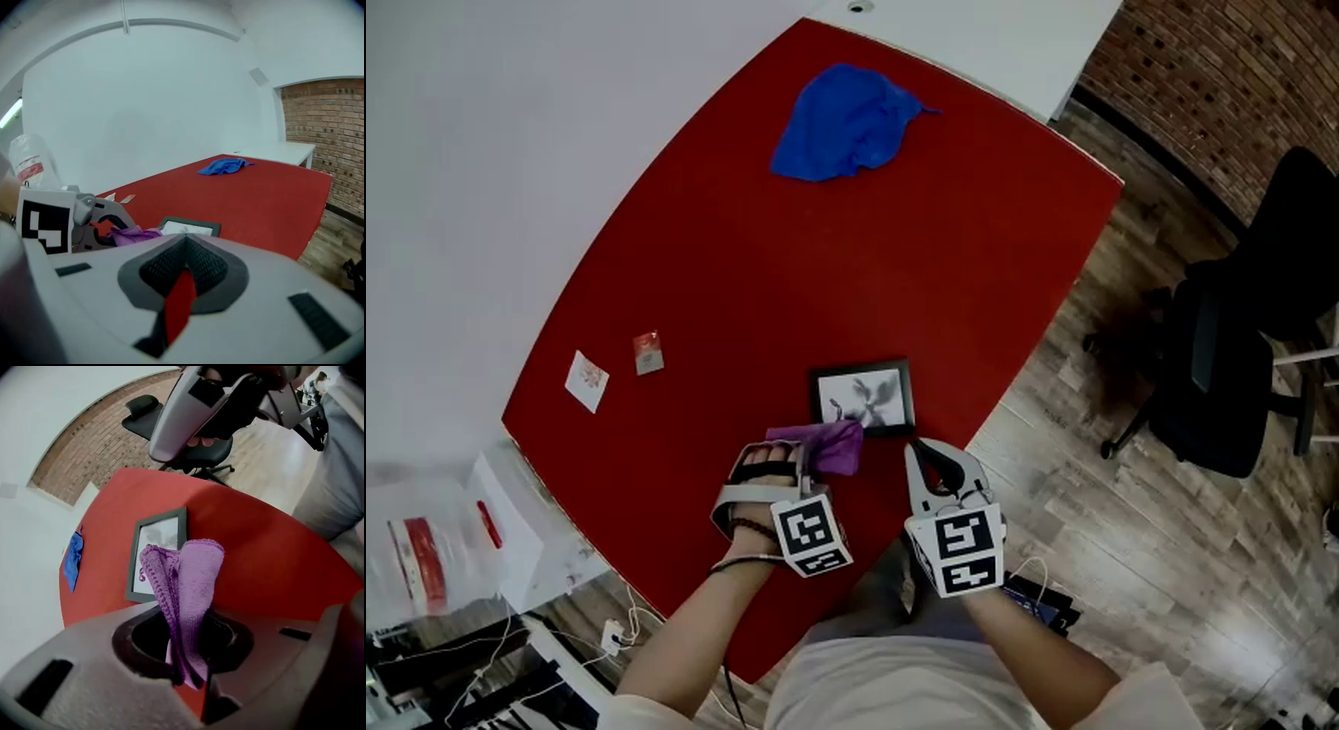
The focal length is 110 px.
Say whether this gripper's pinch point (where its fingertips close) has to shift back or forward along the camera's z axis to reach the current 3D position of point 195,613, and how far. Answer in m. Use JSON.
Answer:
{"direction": "back", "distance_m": 0.037}

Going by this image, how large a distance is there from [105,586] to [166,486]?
0.923 ft

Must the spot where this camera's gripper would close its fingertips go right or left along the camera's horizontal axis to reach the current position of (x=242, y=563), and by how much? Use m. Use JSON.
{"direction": "right", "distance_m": 0.070}

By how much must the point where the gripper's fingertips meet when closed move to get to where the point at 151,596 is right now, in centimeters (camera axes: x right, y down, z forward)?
(-5.2, 2.1, 3.7)

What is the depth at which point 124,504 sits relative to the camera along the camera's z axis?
29.1 centimetres

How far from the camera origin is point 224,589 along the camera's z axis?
124 mm

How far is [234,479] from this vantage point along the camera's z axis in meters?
1.025

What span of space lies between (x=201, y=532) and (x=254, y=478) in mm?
1333

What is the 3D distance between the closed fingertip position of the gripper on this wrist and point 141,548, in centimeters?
12.0

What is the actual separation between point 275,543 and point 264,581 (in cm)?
5.2

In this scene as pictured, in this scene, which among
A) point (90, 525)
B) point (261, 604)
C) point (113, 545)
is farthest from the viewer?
point (90, 525)

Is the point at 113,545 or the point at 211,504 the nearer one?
the point at 211,504

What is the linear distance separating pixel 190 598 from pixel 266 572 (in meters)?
0.102

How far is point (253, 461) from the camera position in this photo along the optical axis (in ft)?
3.274

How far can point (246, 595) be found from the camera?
11.1cm

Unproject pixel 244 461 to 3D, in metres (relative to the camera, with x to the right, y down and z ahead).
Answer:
(0.820, -1.115, 1.044)

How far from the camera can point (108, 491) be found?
416 millimetres

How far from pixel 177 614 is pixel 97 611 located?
26.4 centimetres

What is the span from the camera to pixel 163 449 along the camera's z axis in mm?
65

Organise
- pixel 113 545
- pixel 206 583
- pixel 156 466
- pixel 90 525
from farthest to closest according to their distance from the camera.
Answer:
pixel 156 466, pixel 90 525, pixel 113 545, pixel 206 583

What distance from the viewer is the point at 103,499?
16.01 inches

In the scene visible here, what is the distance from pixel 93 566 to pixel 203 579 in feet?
1.105

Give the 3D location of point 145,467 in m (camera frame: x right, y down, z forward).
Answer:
(-0.584, -1.297, 1.423)

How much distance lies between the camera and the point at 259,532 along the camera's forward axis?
126 mm

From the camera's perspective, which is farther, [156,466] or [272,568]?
[156,466]

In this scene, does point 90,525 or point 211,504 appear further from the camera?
point 90,525

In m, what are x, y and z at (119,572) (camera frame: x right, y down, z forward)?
(-0.134, 0.053, 0.207)
